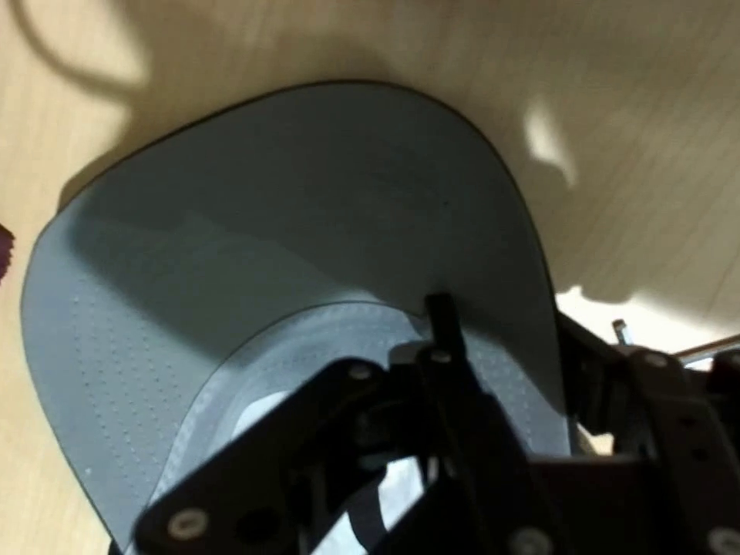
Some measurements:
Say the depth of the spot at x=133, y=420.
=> 20.5 cm
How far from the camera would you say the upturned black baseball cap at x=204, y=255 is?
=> 18.2 cm
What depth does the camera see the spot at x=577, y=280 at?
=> 18.0 cm
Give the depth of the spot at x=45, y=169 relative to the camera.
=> 20.3 cm
